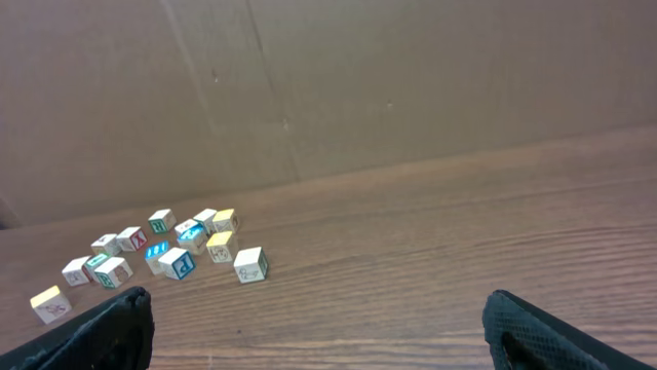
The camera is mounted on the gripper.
The distance between the lens and the surface at (592, 19) is 49 centimeters.
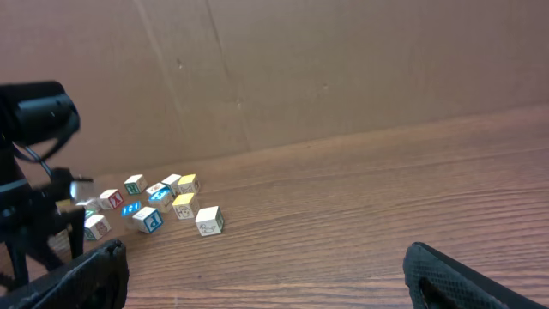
The distance between the lens and the surface at (294, 185) is 48 centimeters.
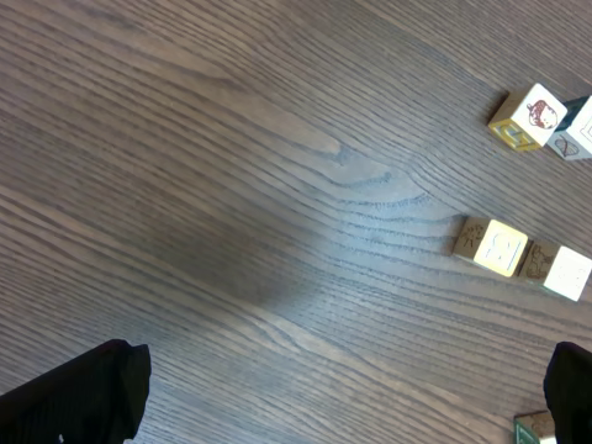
The distance between the lens and the surface at (561, 333) is 29 centimeters.
